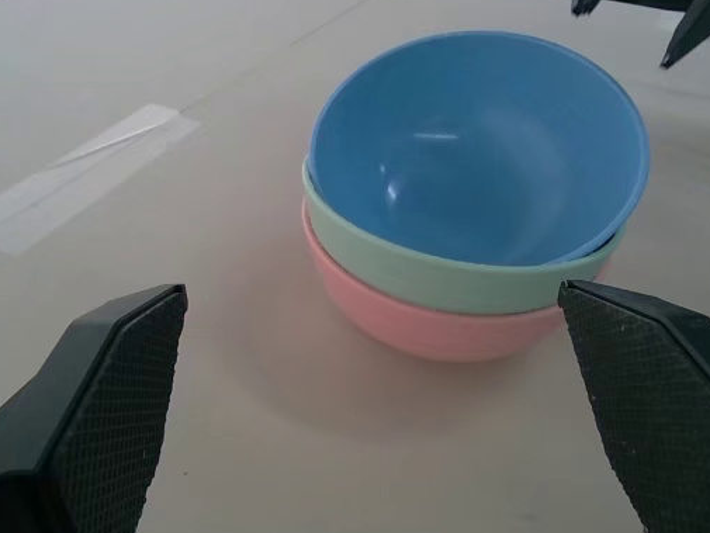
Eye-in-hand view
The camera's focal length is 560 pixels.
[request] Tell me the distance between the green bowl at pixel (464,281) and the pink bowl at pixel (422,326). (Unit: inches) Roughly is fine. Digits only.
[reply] 1
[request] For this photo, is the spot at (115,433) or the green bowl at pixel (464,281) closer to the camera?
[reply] spot at (115,433)
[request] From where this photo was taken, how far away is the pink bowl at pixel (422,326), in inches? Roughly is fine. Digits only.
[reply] 8
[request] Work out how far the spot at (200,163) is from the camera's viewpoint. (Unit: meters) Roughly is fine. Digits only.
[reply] 0.36
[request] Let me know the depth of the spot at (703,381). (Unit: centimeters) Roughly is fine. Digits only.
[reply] 7
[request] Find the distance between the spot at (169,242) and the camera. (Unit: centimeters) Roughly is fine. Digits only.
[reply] 30
